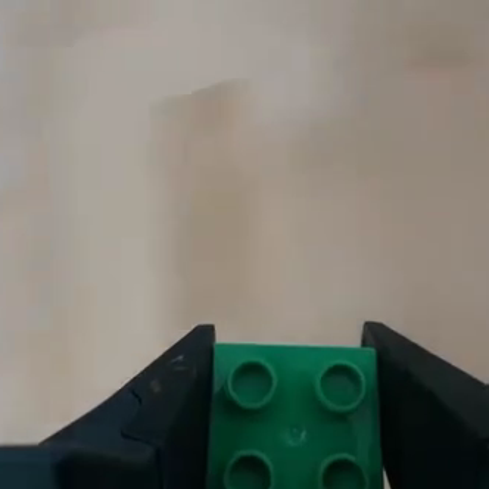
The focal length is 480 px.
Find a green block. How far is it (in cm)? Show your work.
Location: (295, 461)
Endpoints: (209, 436), (379, 436)
Size in pixels = 379 - 209 = 170 px
Real size ≈ 3.1 cm
Distance from the camera = focal length × real size / size in pixels = 480 × 3.1 / 170 = 8.8 cm
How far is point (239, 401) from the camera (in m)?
0.088
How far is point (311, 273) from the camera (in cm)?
19.1
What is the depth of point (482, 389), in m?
0.073
